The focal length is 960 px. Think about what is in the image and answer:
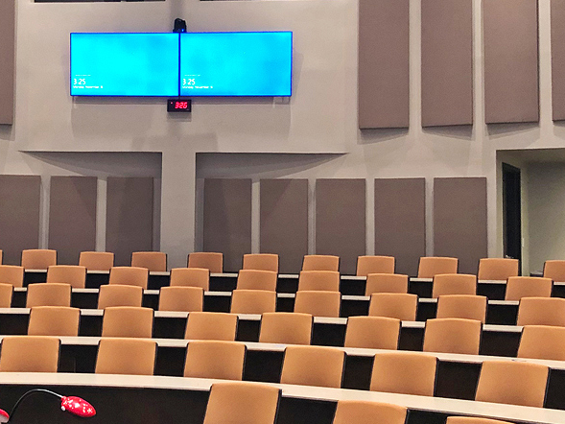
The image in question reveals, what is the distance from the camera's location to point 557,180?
13.8m

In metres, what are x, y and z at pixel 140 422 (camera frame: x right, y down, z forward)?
(-0.86, 1.27, 5.75)

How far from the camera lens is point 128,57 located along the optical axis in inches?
496

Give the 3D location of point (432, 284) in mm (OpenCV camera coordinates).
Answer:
(1658, 807, 11104)

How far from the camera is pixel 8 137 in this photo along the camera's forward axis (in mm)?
12685

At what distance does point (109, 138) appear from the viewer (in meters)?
12.7

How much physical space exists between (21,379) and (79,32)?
25.7 feet

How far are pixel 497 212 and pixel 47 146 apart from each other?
19.4ft

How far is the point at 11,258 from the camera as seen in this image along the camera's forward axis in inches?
499

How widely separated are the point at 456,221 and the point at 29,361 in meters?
7.28

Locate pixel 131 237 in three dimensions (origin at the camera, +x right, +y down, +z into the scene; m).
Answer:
(-2.05, 0.35, 12.90)

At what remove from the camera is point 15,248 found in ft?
41.5

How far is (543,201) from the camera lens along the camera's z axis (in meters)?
13.9

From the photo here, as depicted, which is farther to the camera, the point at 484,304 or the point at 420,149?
the point at 420,149

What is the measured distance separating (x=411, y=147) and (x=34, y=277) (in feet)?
16.6

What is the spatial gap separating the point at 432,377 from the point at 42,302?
426 cm

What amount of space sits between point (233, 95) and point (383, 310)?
4768mm

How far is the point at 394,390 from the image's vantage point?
19.5 feet

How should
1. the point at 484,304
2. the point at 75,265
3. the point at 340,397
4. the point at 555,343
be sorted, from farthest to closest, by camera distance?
the point at 75,265 → the point at 484,304 → the point at 555,343 → the point at 340,397

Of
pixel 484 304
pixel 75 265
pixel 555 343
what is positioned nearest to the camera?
pixel 555 343

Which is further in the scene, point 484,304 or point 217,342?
point 484,304

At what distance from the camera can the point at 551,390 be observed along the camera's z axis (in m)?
6.46
